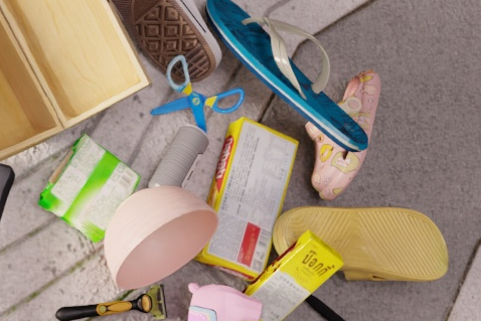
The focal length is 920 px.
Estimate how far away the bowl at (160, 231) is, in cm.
112.6
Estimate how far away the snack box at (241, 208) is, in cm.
122.3
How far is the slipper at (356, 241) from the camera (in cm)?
125.3
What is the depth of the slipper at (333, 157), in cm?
126.5
